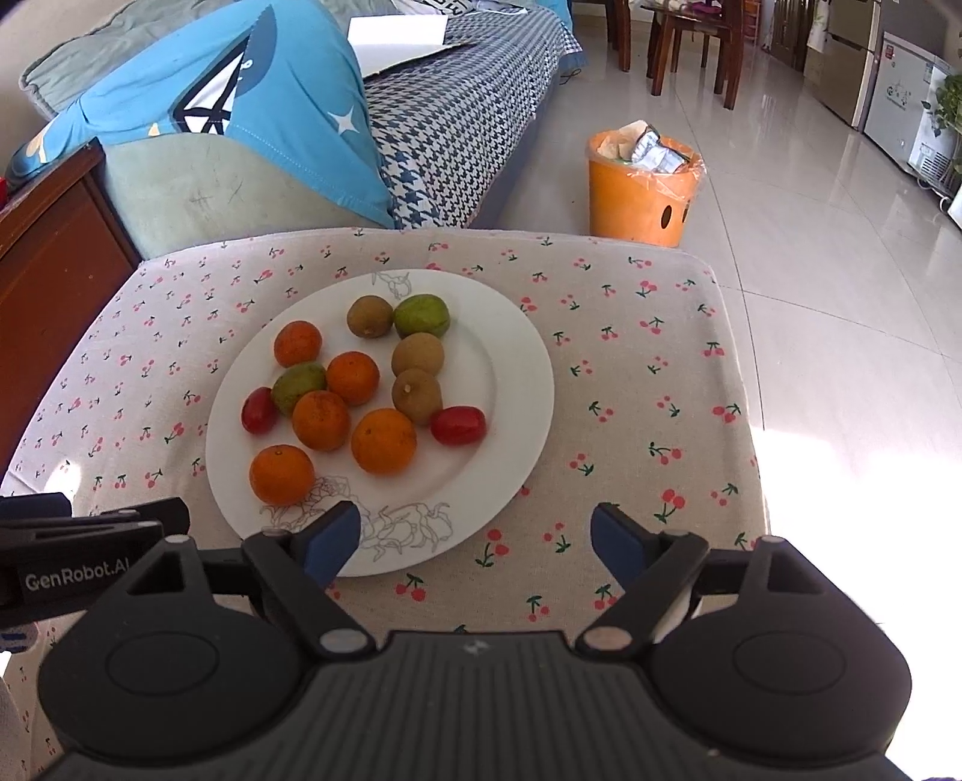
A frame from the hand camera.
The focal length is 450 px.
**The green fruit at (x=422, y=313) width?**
about 32 millimeters

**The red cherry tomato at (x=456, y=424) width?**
about 19 millimeters

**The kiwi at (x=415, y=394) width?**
about 27 millimeters

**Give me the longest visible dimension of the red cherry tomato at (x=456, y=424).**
about 27 millimeters

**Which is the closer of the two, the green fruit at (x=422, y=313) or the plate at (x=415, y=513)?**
the plate

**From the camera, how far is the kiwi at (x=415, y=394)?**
about 221 millimeters

